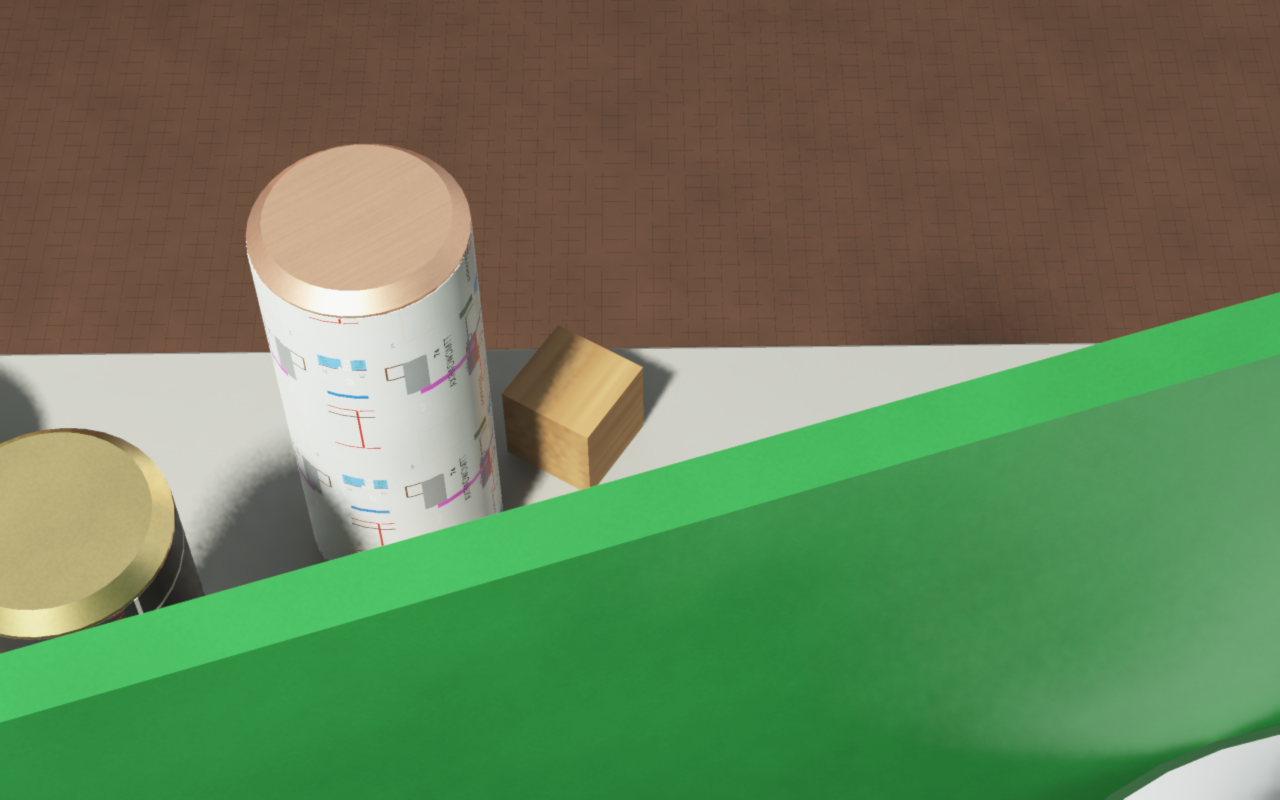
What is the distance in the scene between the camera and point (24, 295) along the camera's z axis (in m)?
1.760

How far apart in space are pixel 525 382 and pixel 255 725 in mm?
259

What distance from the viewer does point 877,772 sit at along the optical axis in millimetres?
478

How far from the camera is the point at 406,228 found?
0.524 meters

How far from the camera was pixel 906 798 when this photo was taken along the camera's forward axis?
0.494m

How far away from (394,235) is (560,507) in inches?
6.45

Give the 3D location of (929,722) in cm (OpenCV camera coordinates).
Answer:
(6.0, 6.7, 46.7)

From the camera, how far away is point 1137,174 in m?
1.822

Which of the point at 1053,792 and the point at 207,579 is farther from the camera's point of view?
the point at 207,579

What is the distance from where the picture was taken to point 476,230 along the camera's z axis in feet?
5.888

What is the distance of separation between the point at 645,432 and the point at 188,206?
1226 mm

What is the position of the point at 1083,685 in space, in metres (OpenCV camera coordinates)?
(0.094, 0.061, 0.477)

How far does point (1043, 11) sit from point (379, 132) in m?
0.578

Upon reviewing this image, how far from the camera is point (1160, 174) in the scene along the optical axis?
182.2cm

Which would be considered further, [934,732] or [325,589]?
[934,732]

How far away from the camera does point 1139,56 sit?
6.233 ft

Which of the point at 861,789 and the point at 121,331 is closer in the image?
the point at 861,789
